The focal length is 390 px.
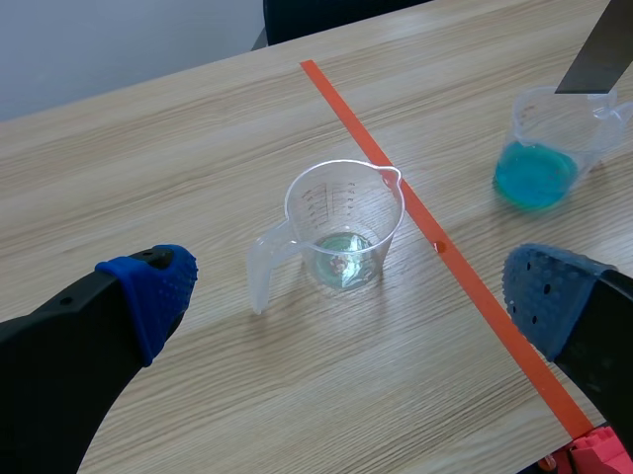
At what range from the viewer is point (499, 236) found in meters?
0.383

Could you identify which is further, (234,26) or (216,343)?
(234,26)

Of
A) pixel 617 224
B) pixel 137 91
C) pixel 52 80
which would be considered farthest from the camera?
pixel 52 80

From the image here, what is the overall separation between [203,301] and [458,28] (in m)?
0.553

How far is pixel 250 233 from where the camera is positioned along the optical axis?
1.305ft

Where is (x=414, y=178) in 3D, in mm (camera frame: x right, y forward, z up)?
(105, 428, 73)

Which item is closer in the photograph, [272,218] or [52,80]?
[272,218]

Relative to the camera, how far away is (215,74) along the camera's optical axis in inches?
21.59

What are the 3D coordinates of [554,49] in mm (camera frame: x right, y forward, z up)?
(336, 549, 279)

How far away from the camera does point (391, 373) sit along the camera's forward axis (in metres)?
0.317

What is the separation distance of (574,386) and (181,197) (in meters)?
0.408

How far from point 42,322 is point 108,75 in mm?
1027

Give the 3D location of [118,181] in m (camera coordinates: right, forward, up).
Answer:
(-0.232, 0.445, 0.073)

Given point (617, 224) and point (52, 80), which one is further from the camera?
point (52, 80)

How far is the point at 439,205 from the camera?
0.406m

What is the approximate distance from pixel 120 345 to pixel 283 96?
0.483 m

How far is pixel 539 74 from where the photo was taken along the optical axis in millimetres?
520

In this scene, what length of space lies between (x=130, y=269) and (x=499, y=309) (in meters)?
0.328

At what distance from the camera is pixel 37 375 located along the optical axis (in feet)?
0.213

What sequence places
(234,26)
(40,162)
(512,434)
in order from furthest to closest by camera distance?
(234,26) → (40,162) → (512,434)

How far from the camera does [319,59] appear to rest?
1.831ft

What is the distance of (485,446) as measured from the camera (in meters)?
0.285

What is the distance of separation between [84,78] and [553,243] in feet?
3.088
